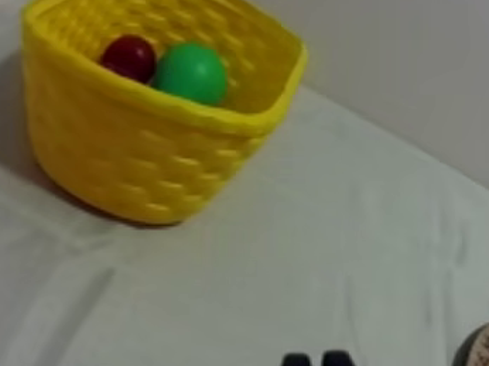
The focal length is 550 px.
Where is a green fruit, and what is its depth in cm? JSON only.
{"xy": [190, 74], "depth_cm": 42.6}
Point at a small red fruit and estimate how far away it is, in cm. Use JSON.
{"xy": [127, 57], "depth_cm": 42.9}
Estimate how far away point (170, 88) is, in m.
0.424
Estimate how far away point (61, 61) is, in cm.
27.9
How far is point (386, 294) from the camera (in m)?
0.444
